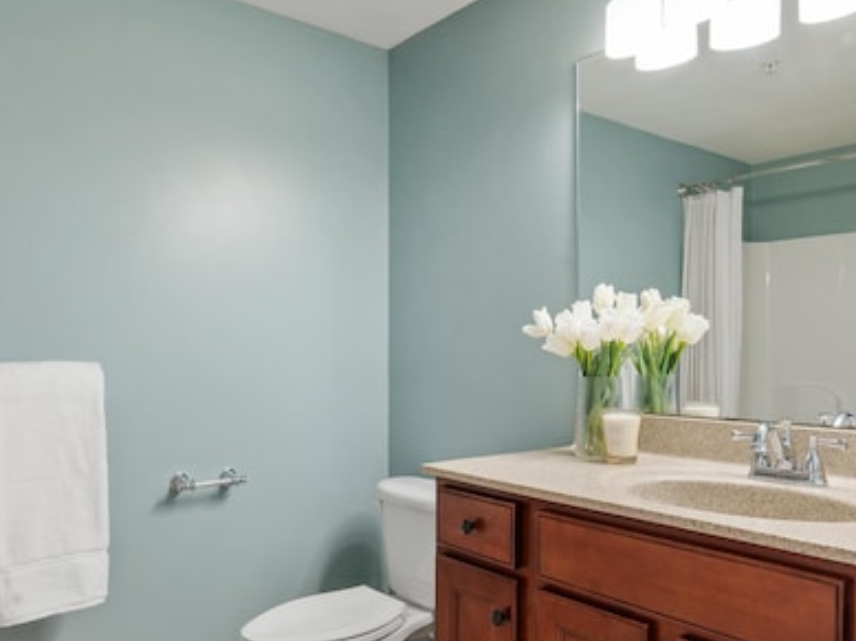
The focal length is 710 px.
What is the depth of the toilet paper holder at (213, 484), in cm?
226.8
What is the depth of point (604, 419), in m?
1.733
